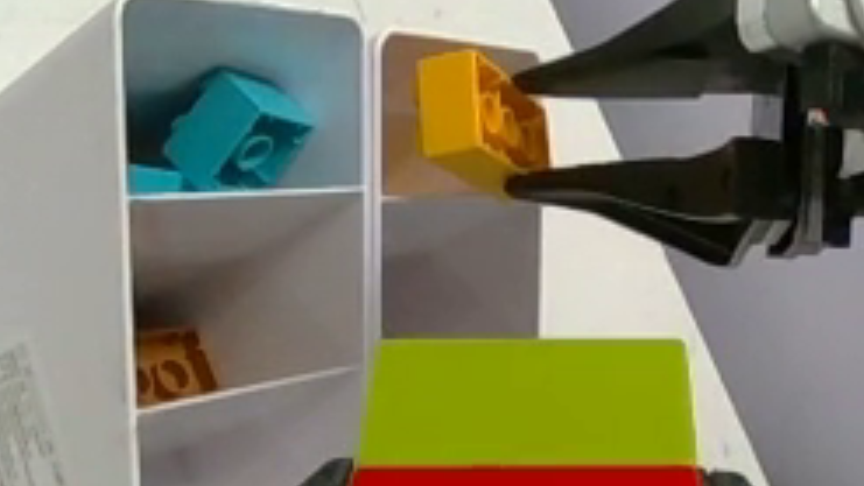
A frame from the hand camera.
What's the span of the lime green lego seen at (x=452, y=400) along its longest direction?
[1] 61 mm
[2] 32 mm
[2] 32 mm

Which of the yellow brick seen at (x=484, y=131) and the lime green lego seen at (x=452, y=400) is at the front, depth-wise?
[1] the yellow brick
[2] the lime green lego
[2] the lime green lego

